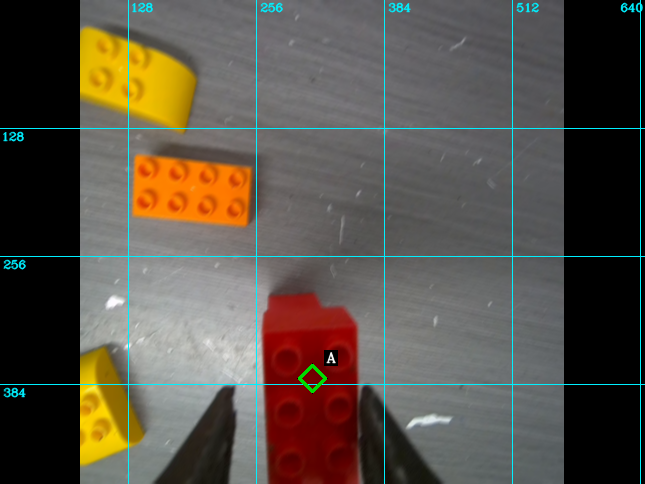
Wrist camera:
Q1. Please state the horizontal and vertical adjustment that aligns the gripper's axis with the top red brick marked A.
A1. right: 0.3 centimeters / up: 1.2 centimeters

